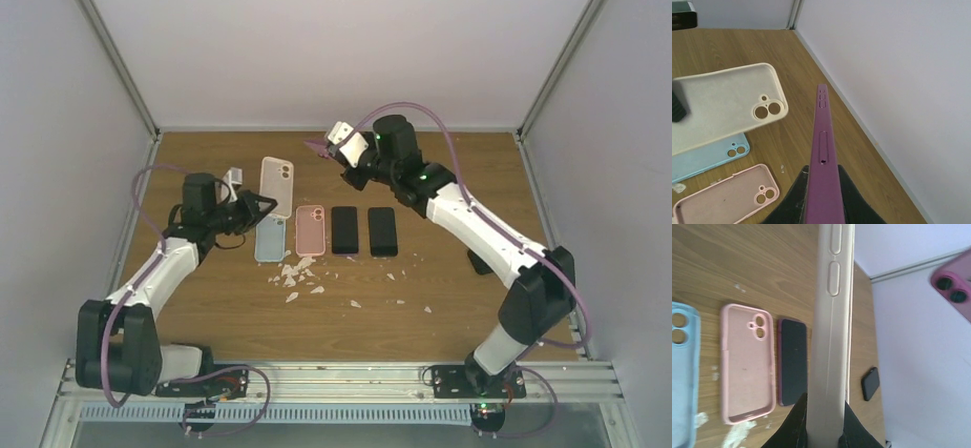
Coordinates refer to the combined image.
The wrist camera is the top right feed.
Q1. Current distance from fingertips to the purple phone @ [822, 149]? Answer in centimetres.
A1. 2.1 cm

